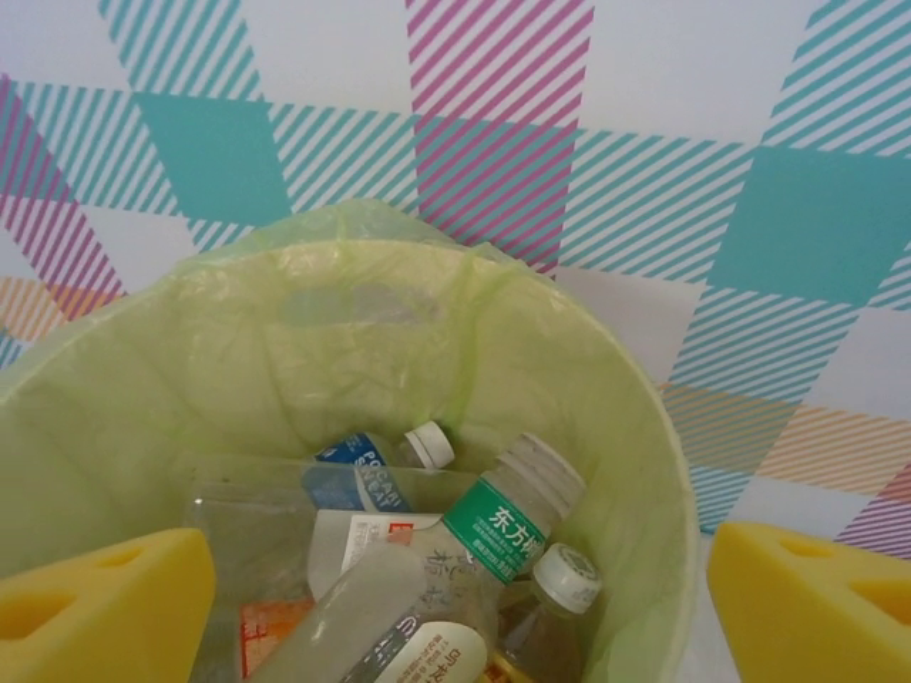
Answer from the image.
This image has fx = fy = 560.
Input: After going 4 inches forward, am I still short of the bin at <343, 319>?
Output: Yes
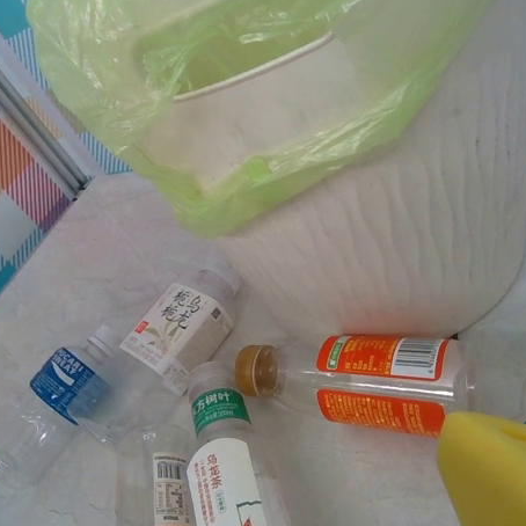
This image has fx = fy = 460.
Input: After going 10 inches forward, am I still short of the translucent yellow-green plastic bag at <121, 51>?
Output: No
